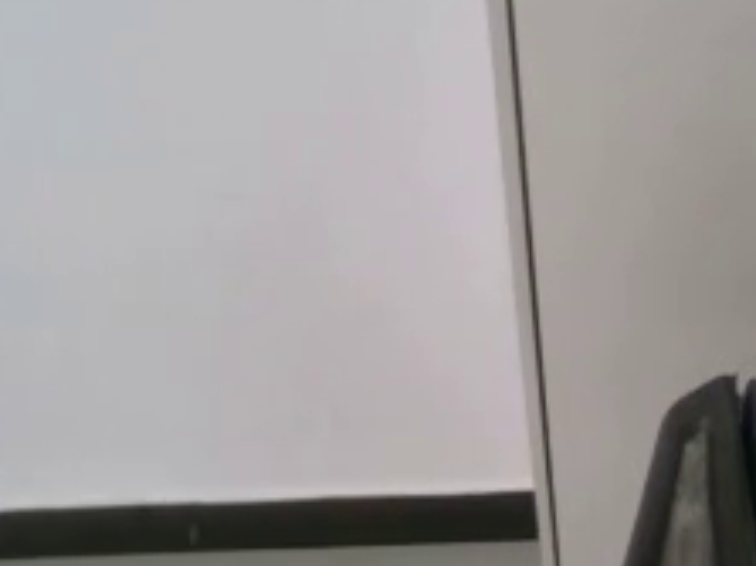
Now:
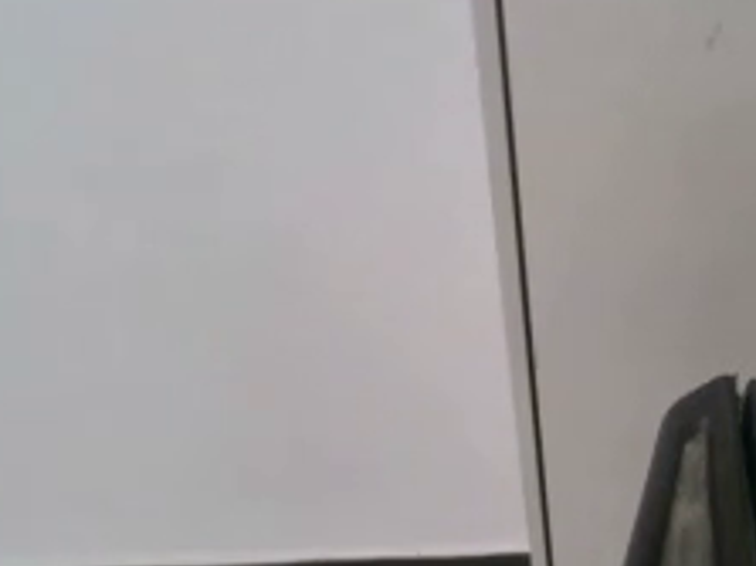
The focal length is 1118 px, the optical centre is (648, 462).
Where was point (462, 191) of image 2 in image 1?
[468, 134]
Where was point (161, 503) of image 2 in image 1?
[183, 439]
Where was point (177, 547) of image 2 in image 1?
[198, 483]
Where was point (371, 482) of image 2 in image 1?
[381, 420]
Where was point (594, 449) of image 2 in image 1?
[590, 350]
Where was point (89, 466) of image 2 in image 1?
[116, 402]
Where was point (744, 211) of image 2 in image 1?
[722, 121]
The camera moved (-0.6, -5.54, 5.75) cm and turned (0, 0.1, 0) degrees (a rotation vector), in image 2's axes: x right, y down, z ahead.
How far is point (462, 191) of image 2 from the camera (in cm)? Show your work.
Match in image 1: (468, 134)
Lens distortion: small
Without the rotation = (468, 134) rotated by (0, -0.1, 0) degrees = (466, 134)
Parallax in y = 134 - 191 = -57 px
Pixels from centre = 134 - 462 = -328 px
Depth = (focal length * move down - pixels from centre * move ahead) / parallax = (1118 * (-5.54) - (-328) * 5.75) / (-57) = (-6193.72 - (-1886)) / (-57) = -4307.72 / (-57) = 75.6 cm
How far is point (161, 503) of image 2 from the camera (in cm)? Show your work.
Match in image 1: (183, 439)
Lens distortion: small
Without the rotation = (183, 439) rotated by (0, -0.1, 0) degrees = (181, 439)
Parallax in y = 439 - 503 = -64 px
Pixels from centre = 439 - 462 = -23 px
Depth = (focal length * move down - pixels from centre * move ahead) / parallax = (1118 * (-5.54) - (-23) * 5.75) / (-64) = (-6193.72 - (-132.25)) / (-64) = -6061.47 / (-64) = 94.7 cm
